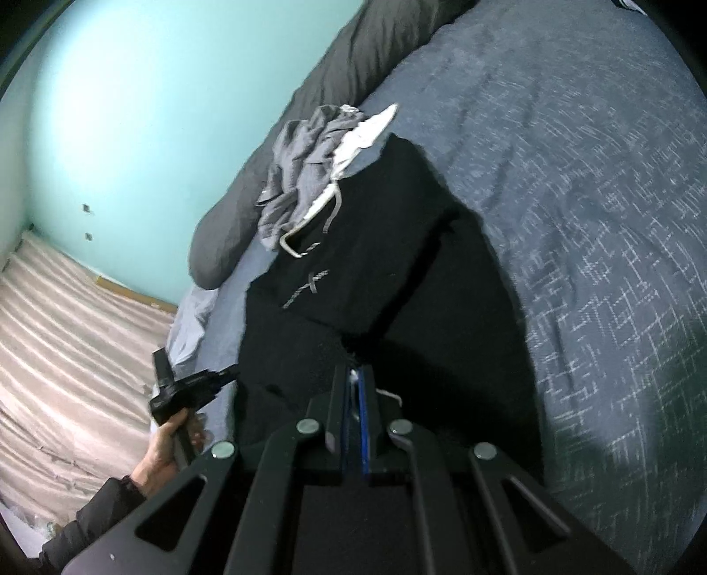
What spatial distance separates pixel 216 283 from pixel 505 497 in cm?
143.2

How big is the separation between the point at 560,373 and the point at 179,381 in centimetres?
46.1

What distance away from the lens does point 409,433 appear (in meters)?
0.074

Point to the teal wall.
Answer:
[132, 110]

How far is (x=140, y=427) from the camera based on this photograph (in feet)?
4.281

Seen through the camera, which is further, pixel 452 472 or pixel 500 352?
pixel 500 352

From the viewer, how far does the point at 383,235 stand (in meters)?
0.253

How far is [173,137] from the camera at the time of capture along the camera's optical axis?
95.4cm

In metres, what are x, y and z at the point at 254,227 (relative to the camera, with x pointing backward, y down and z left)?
(-1.004, -0.299, 0.386)

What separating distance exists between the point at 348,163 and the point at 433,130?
0.826ft

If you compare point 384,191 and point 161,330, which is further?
point 161,330

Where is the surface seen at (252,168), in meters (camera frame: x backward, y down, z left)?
(-0.907, -0.516, 0.381)

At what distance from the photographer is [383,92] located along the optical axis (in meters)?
0.562

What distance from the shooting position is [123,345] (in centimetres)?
153.3

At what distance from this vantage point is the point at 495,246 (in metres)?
0.171

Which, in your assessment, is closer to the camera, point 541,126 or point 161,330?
point 541,126

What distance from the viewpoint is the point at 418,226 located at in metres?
0.211

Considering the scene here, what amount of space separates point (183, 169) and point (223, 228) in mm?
518
